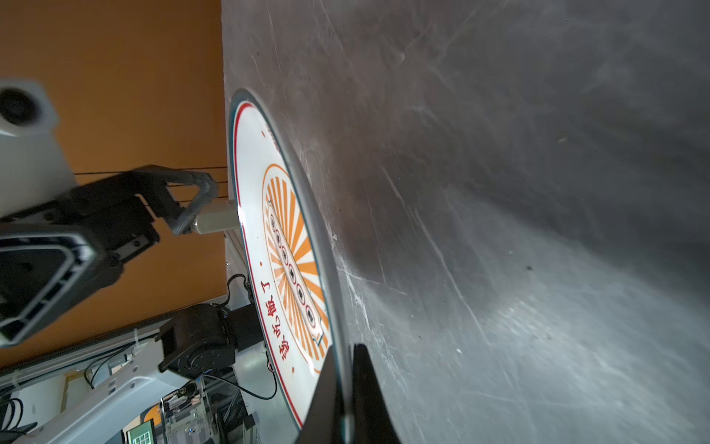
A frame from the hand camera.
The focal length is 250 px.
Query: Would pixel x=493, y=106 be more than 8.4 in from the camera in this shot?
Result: No.
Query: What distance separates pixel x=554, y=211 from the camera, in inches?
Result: Around 4.3 in.
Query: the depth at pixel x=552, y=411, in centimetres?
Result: Around 12.1 cm.
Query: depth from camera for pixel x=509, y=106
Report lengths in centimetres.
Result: Around 11.7 cm.
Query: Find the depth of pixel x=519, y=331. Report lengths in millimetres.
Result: Around 128 mm.
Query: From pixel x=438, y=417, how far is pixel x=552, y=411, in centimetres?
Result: Around 8.0 cm.
